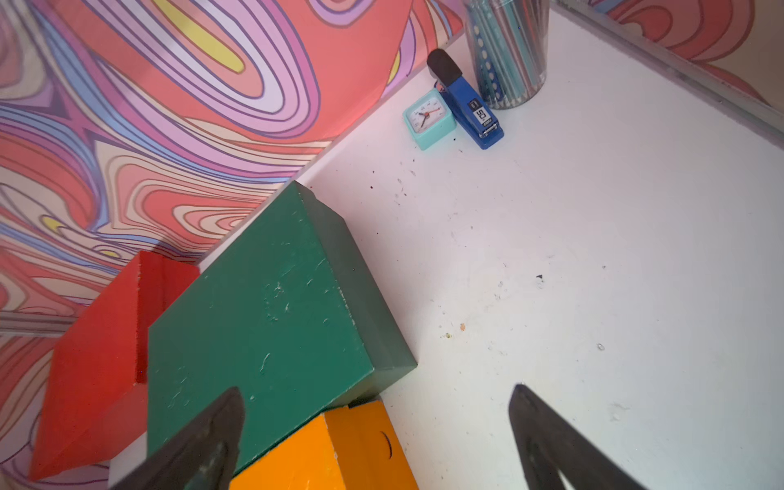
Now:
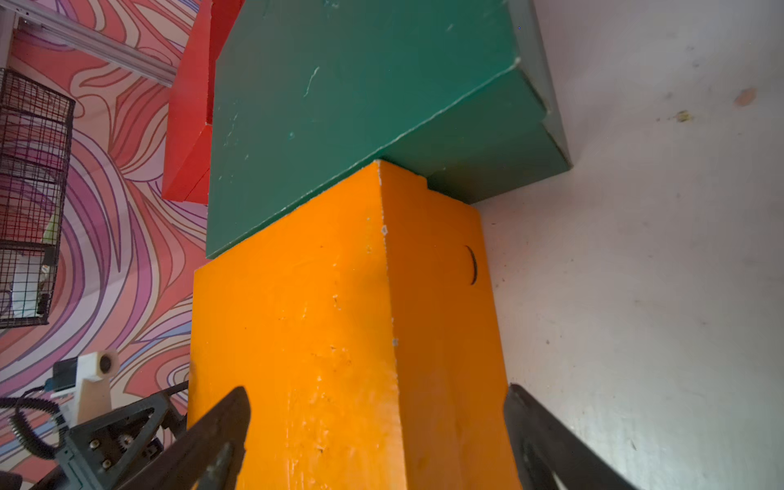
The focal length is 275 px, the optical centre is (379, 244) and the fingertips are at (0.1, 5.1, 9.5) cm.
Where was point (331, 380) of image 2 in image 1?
out of view
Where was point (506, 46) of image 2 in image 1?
[368, 363]
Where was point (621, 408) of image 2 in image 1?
out of view
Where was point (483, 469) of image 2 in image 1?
out of view
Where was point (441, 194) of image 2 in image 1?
[358, 406]
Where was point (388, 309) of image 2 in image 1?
out of view
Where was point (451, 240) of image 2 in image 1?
[371, 433]
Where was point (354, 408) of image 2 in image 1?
out of view
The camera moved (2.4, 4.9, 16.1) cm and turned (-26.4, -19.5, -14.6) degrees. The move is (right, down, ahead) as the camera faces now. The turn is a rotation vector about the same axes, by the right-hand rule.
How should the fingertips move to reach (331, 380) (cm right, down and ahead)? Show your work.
In image 1: out of view, so can't triangulate
Depth by eye ≈ 14.3 cm
Right of the camera ≈ -2.5 cm
Down from the camera ≈ 6.6 cm
From the fingertips = (right, down, depth) − fingertips = (-2.5, 6.6, 14.3) − (0.1, 5.1, 9.5) = (-2.6, 1.5, 4.8) cm
If I closed now, would that point be between the fingertips? no
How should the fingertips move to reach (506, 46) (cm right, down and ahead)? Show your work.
In image 1: (368, 363)
Lens distortion: small, but non-square pixels can throw off triangulation
Depth by eye ≈ 9.5 cm
Right of the camera ≈ 4.4 cm
Down from the camera ≈ -6.4 cm
From the fingertips = (right, down, depth) − fingertips = (4.4, -6.4, 9.5) − (0.1, 5.1, 9.5) = (4.3, -11.5, 0.0) cm
If I closed now, would that point be between the fingertips? no
